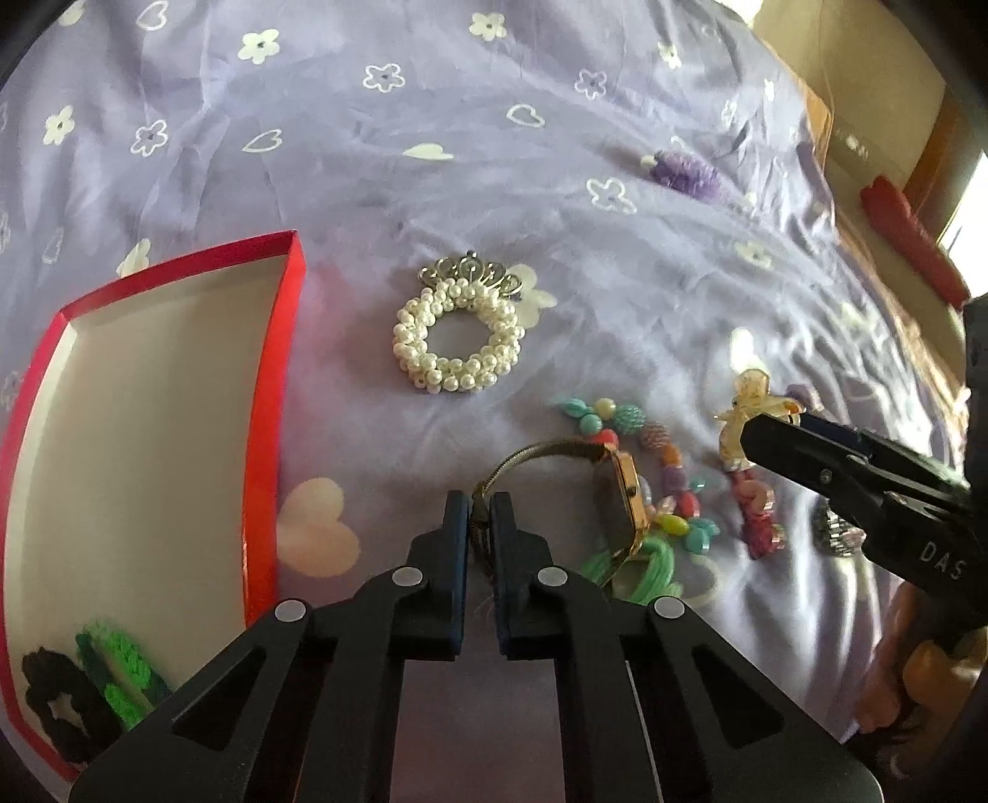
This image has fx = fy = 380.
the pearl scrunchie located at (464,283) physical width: 0.055 m.
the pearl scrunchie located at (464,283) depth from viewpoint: 0.179 m.
